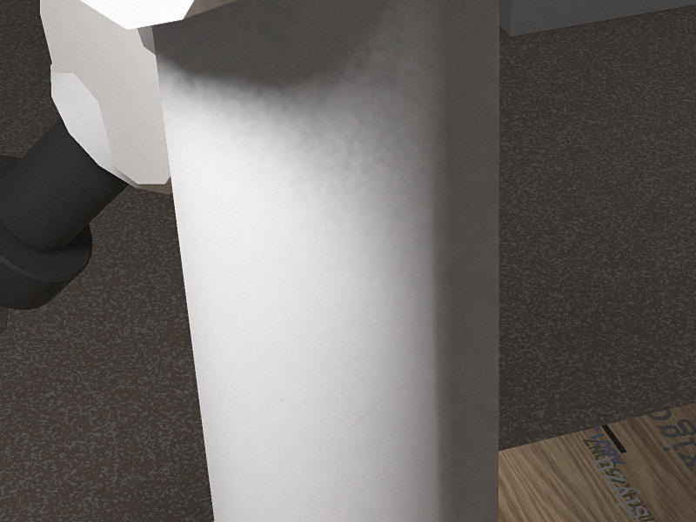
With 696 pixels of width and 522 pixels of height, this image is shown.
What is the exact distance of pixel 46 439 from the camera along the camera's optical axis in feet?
6.847

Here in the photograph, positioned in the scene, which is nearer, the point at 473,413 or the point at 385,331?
the point at 385,331

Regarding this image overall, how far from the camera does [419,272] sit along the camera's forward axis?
1.181ft

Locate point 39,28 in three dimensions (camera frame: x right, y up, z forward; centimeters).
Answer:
(-61.7, 46.5, 311.9)

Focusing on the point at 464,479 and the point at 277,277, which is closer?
the point at 277,277

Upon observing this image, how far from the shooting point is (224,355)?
379mm

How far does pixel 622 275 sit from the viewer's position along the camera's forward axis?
237.8 cm

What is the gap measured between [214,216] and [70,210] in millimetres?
344

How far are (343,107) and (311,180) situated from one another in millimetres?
19

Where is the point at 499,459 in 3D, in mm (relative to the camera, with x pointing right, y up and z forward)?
(87, -115, 899)

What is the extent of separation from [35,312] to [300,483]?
1.989 metres

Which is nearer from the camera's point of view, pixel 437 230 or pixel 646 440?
pixel 437 230

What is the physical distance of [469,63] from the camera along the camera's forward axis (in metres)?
0.344

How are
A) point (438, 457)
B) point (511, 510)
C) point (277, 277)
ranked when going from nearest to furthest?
point (277, 277) < point (438, 457) < point (511, 510)

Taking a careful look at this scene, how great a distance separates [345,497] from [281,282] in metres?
0.065

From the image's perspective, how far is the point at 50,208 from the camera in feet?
2.257

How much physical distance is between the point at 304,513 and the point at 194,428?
5.663 feet

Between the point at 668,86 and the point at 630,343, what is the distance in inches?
31.20

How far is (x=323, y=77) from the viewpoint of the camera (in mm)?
328

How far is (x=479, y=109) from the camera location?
1.158 ft

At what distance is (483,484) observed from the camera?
412 mm

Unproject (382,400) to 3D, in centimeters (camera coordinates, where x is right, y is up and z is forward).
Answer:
(0.8, -3.4, 37.5)

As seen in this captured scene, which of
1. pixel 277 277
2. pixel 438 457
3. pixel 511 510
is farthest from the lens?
pixel 511 510
